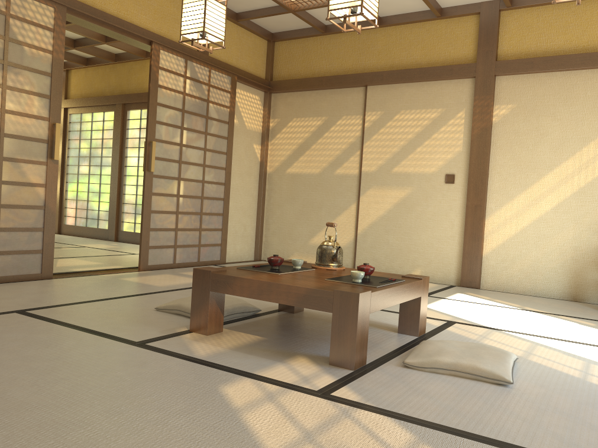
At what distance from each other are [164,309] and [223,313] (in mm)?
606

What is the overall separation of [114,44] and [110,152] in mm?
1822

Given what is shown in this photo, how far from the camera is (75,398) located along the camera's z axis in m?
1.83

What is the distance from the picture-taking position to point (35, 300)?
3.44 m

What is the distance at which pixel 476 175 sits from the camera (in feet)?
18.0

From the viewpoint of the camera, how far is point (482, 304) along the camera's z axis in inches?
175

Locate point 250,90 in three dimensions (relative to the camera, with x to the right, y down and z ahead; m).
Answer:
(-0.62, -1.70, 6.67)

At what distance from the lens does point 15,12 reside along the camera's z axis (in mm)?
3992

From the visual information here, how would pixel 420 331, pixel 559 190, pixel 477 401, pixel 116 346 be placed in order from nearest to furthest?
pixel 477 401 → pixel 116 346 → pixel 420 331 → pixel 559 190

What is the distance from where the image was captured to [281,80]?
6.79 m

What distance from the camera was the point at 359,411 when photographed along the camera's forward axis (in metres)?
1.87

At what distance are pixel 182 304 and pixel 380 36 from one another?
429 cm

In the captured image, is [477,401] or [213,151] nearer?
[477,401]

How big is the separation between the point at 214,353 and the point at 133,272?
110 inches

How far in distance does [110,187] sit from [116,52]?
7.11 ft

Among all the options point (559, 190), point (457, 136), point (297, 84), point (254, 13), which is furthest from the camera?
point (297, 84)

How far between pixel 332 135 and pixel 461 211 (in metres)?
1.85

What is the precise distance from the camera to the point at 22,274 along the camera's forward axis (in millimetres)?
4183

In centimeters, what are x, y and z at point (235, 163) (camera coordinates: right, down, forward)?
(-79, -75, 652)

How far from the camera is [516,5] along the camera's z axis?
530 cm

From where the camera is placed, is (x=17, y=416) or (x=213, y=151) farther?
(x=213, y=151)

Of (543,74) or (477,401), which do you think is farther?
(543,74)

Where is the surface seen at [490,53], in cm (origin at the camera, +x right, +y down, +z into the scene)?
(198, -176, 542)
